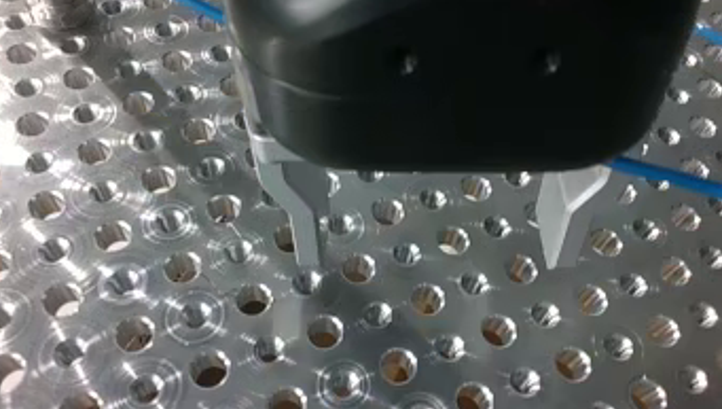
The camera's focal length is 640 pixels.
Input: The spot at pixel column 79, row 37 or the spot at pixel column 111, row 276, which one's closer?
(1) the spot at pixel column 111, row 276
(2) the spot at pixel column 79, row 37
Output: (1)
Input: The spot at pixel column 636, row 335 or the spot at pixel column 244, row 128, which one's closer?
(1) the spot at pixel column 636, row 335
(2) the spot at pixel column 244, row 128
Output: (1)
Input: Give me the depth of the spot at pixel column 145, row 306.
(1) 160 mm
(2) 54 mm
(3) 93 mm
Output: (1)
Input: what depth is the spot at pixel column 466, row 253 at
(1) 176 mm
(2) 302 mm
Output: (1)
